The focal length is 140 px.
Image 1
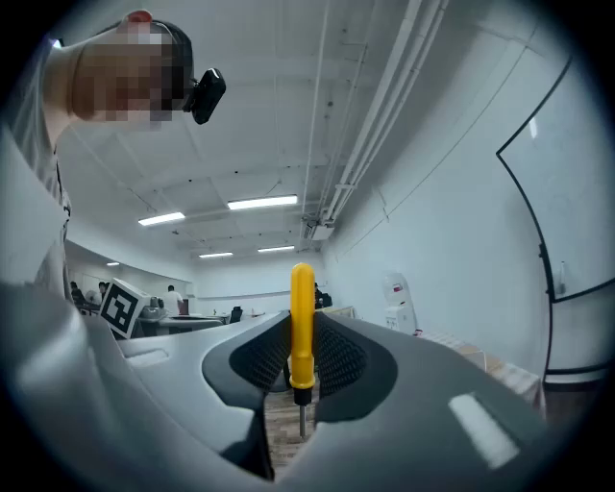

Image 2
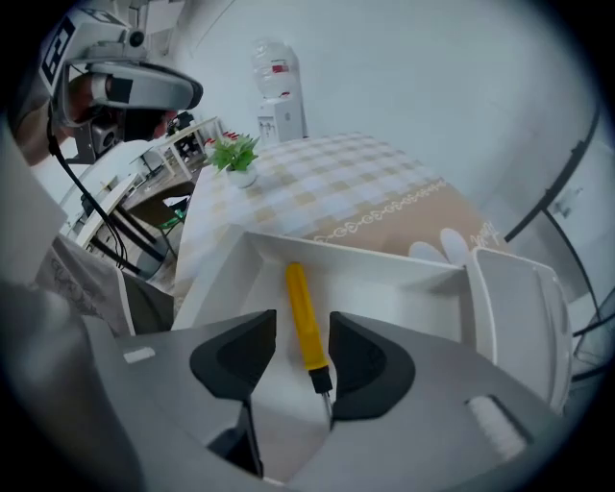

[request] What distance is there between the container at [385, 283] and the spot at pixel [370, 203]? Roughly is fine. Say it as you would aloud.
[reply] fourteen centimetres
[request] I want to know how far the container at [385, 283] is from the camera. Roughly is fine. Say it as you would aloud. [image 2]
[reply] fourteen centimetres
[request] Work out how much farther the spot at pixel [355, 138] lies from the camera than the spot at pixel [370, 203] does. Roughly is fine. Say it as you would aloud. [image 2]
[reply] nineteen centimetres
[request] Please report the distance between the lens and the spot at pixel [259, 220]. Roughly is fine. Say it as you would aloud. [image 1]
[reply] three hundred eighty-eight centimetres
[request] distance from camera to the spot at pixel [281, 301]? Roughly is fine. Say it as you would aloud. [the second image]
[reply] fifteen centimetres
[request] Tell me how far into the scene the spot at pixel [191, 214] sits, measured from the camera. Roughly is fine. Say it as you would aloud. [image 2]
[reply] twenty-five centimetres
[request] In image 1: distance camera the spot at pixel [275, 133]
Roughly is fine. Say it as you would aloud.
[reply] one hundred ninety-eight centimetres
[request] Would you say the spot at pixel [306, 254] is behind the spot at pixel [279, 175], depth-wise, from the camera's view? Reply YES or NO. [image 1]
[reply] YES
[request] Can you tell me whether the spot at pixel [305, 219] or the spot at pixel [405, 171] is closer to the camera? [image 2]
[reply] the spot at pixel [305, 219]
